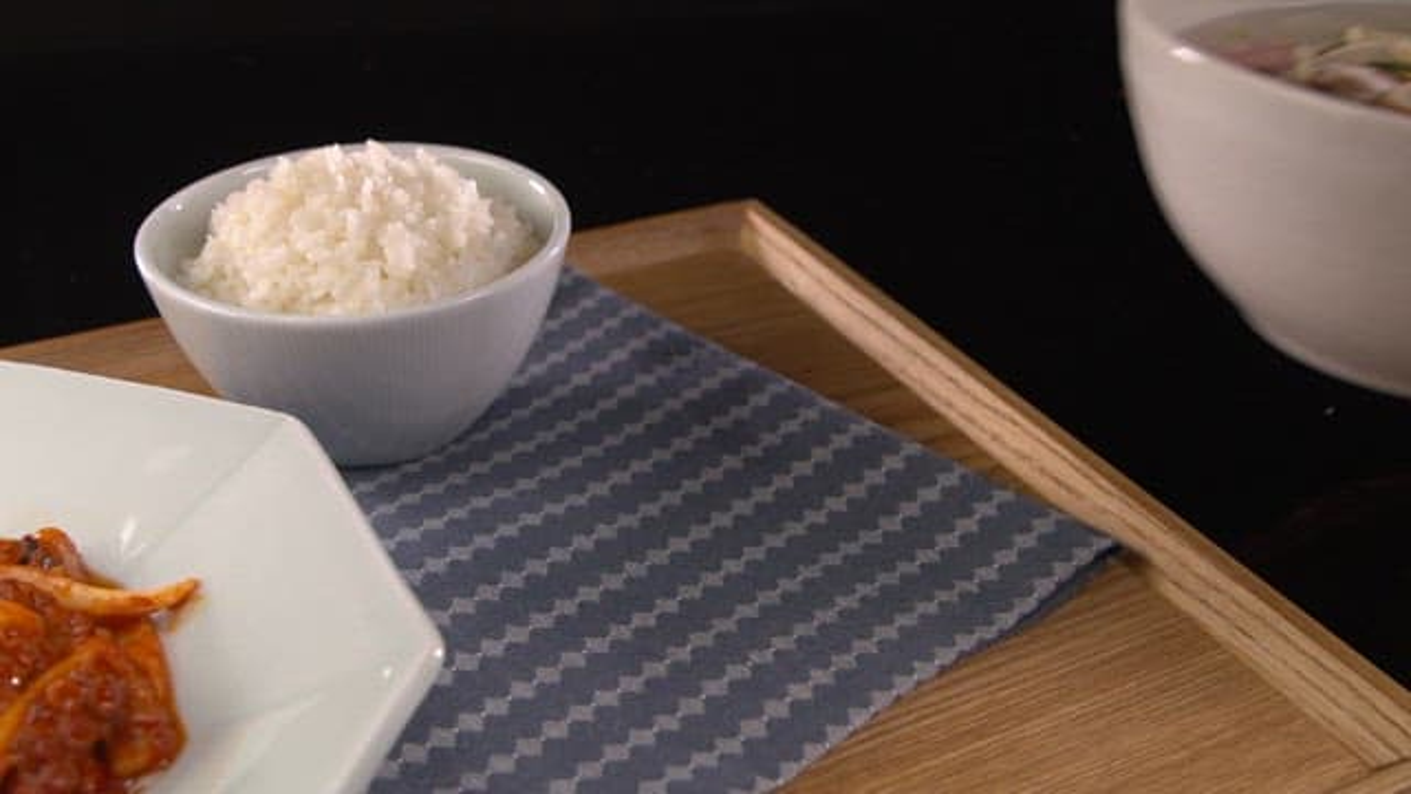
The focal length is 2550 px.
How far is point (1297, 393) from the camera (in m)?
0.704
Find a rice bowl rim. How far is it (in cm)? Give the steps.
Pixel: (371, 318)
Opposite edges: (133, 256), (569, 226)
Apparent span = √((569 − 133)² + (256 − 226)²) = 437 px
True span ≈ 11.4 cm
Distance = focal length × true span / apparent span = 2550 × 11.4 / 437 = 66.5 cm
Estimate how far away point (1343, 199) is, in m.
0.611
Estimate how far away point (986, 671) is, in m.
0.604
